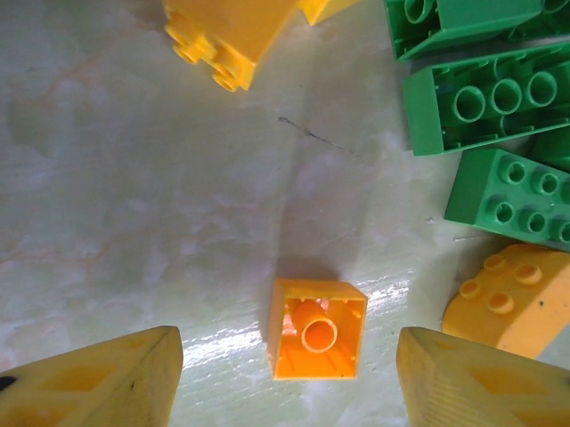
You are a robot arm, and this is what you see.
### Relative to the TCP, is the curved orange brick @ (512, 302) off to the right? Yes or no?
yes

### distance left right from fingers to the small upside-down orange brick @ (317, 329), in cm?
1.1cm right

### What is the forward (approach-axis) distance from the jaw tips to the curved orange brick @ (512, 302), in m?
0.032m

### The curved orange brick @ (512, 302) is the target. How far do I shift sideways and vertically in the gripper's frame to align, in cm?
8.5cm right / 2.2cm down

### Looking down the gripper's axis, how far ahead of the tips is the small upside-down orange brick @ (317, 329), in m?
0.025m

